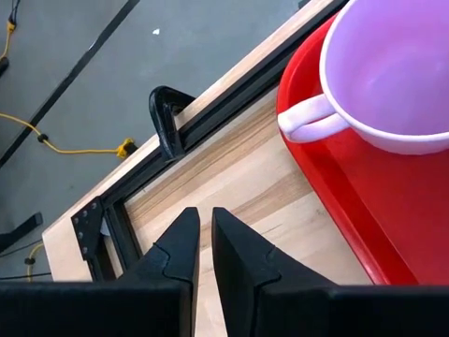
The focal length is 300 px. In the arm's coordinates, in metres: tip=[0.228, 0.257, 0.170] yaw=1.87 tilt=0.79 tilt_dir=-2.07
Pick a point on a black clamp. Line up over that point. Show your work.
Black clamp: pixel (169, 101)
Spot straight below the gripper: (314, 227)
Offset right in the picture: about -0.127 m
Offset up in the picture: about 0.130 m
Picture right, in the arm's axes = (cos(yaw), sin(yaw)) = (cos(1.87), sin(1.87)) = (-0.295, 0.956)
Picture up, in the arm's axes = (-sin(yaw), cos(yaw)) = (-0.956, -0.295)
Move = offset right * picture right + offset up * picture up = -0.127 * (-0.295, 0.956) + 0.130 * (-0.956, -0.295) = (-0.087, -0.160) m
Goal = tip + move = (0.228, 0.257) + (-0.087, -0.160) = (0.141, 0.097) m
Length of the move = sqrt((-0.087)^2 + (-0.160)^2) = 0.182 m
Lined up before moving (within 0.02 m)? 0.182 >= 0.02, so no
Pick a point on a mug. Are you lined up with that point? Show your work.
Mug: pixel (399, 54)
Spot straight below the gripper: (314, 227)
Offset right in the picture: about 0.069 m
Offset up in the picture: about 0.112 m
Picture right, in the arm's axes = (cos(yaw), sin(yaw)) = (cos(1.87), sin(1.87)) = (-0.295, 0.956)
Picture up, in the arm's axes = (-sin(yaw), cos(yaw)) = (-0.956, -0.295)
Move = offset right * picture right + offset up * picture up = 0.069 * (-0.295, 0.956) + 0.112 * (-0.956, -0.295) = (-0.127, 0.033) m
Goal = tip + move = (0.228, 0.257) + (-0.127, 0.033) = (0.101, 0.290) m
Length of the move = sqrt((-0.127)^2 + 0.033^2) = 0.131 m
Lined up (within 0.02 m)? 0.131 >= 0.02, so no
